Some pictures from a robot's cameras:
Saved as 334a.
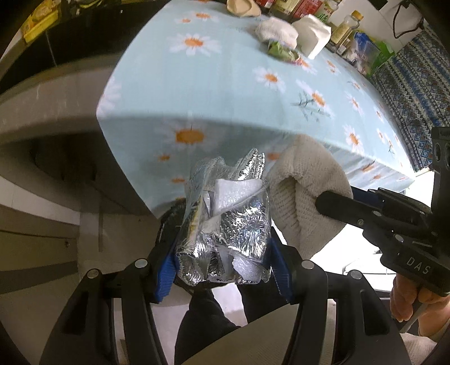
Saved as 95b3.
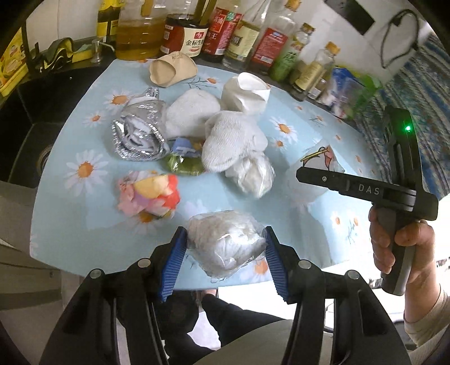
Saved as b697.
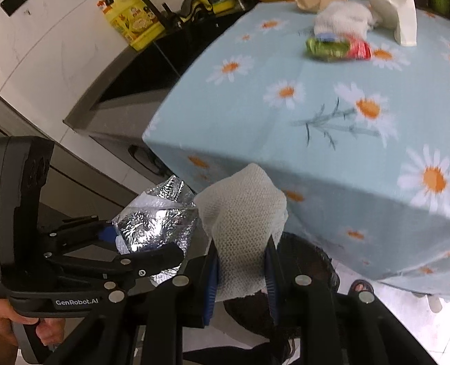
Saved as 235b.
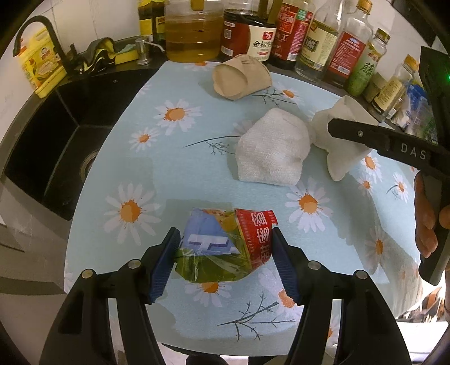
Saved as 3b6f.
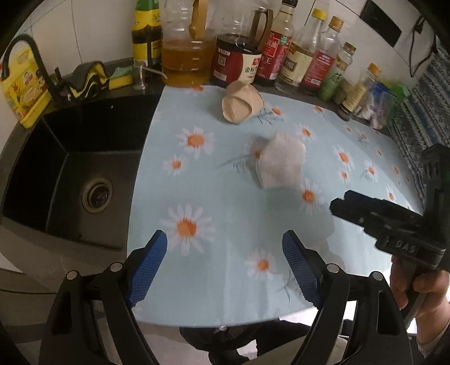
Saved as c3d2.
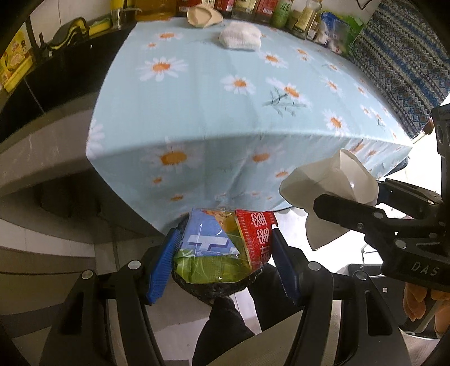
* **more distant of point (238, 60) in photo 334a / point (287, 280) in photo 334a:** point (238, 60) in photo 334a
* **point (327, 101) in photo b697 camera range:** 150 mm
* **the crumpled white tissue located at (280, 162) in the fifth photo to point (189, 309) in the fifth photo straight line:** 217 mm
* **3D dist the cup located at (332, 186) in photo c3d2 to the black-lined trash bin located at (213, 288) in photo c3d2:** 430 mm
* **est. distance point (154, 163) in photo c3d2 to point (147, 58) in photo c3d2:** 159 mm
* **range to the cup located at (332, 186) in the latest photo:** 105 mm
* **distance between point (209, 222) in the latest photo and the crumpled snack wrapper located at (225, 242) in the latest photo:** 16 mm
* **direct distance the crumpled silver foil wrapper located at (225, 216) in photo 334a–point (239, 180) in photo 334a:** 22 mm
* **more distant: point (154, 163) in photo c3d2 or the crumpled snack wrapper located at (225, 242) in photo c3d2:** point (154, 163) in photo c3d2
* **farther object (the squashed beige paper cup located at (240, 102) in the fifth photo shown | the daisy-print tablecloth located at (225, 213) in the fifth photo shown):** the squashed beige paper cup
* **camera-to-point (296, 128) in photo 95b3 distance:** 330 mm
